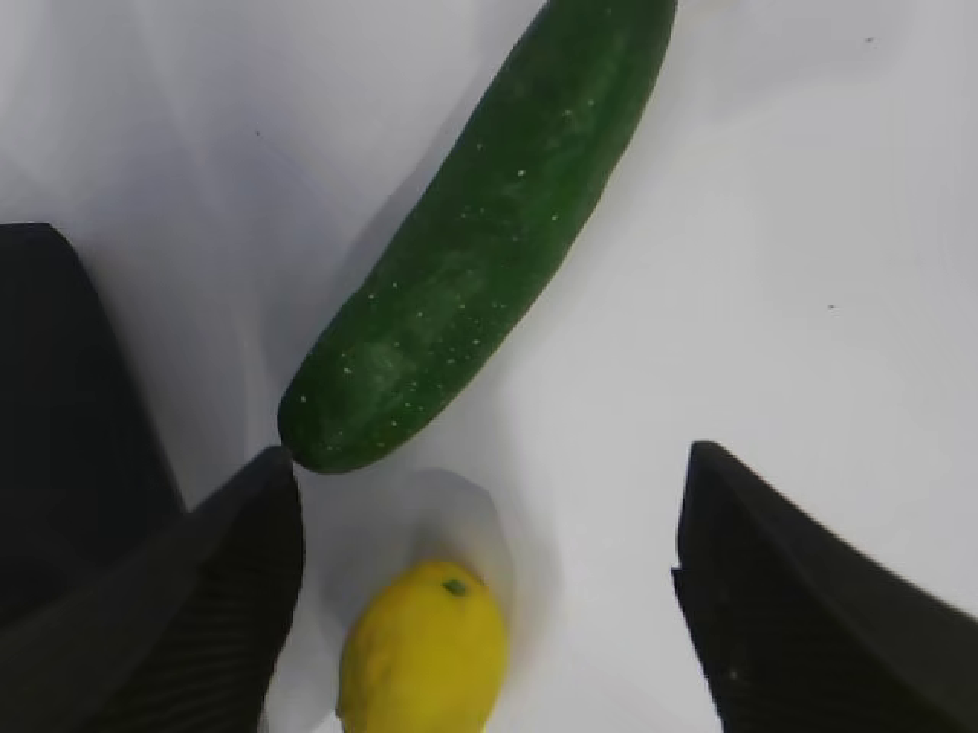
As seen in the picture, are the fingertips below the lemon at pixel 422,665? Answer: no
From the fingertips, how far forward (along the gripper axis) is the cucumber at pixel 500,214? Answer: about 8.3 cm
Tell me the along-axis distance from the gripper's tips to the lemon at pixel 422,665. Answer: about 5.8 cm
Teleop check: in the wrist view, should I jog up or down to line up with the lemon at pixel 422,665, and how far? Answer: 10.0 cm down
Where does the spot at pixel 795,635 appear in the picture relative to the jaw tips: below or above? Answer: below
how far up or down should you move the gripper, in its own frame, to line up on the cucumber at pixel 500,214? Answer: 2.4 cm up
